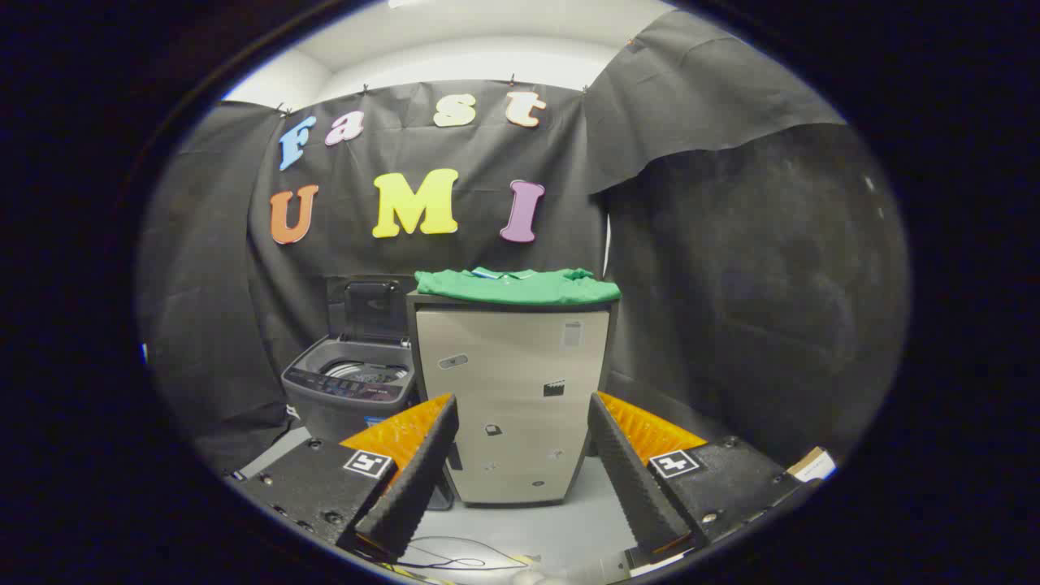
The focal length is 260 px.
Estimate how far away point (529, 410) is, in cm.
48.7
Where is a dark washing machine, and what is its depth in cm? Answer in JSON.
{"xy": [348, 380], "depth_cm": 48.8}
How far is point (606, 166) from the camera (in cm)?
81.5
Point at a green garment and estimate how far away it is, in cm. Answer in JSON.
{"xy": [565, 287], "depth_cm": 50.3}
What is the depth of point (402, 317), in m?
0.709
